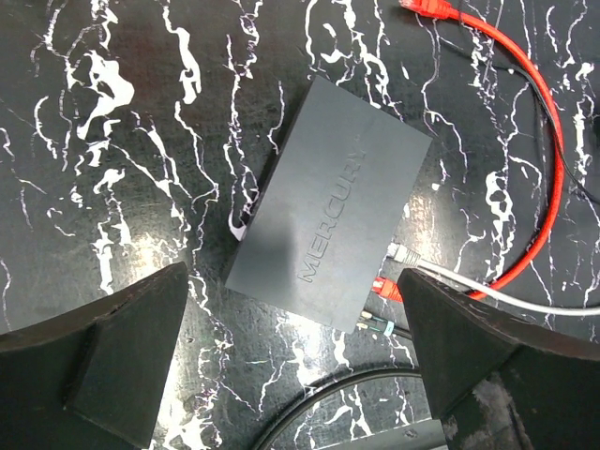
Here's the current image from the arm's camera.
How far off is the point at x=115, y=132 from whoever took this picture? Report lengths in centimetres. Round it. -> It's roughly 25 centimetres from the lens.
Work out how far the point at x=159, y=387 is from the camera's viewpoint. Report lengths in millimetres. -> Close to 118 millimetres.
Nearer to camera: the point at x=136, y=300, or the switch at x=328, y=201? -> Going with the point at x=136, y=300.
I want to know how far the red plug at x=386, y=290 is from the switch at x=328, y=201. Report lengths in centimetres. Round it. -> Estimated: 8 centimetres.
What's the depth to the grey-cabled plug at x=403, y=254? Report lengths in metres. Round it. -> I'd estimate 0.28 metres.
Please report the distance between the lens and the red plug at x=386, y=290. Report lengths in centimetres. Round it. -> Roughly 28 centimetres from the viewpoint.
